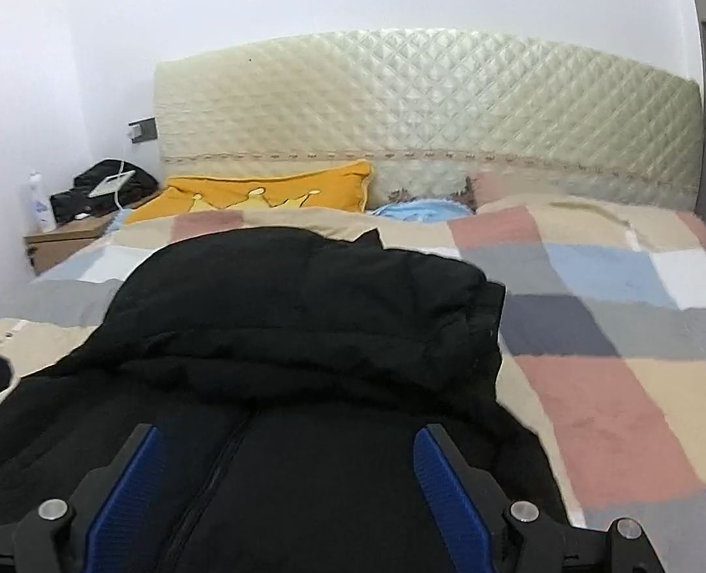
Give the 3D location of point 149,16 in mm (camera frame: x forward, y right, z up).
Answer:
(1070, -667, 1001)

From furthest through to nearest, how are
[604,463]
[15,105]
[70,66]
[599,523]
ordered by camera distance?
[70,66] → [15,105] → [604,463] → [599,523]

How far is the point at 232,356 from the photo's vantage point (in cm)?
35.3

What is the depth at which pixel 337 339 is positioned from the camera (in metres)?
0.355

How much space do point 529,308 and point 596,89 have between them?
76.2 cm

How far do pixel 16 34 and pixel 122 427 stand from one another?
1.565 m

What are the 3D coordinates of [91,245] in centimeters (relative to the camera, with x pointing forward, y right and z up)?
(90.7, -68.9, 12.6)

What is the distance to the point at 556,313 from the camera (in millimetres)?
579

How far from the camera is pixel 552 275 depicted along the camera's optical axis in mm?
674

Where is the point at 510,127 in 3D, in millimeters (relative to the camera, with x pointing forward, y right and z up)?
(976, 437, 432)

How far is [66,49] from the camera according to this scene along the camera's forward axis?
1114 millimetres

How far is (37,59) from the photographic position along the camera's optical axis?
0.996 metres

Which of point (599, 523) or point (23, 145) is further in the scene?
point (23, 145)

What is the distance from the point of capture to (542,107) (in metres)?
0.929

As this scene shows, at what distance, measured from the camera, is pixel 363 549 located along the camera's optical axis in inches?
8.91

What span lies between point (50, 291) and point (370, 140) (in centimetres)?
89.3

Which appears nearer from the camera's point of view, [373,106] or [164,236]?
[164,236]

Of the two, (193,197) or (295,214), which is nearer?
(295,214)

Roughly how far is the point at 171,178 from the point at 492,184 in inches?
37.05

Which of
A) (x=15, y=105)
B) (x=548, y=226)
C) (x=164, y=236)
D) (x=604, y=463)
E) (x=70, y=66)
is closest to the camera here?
(x=604, y=463)

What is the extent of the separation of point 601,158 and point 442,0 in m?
0.619

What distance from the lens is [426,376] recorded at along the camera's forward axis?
34.4 centimetres

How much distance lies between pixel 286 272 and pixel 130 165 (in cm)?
134.5
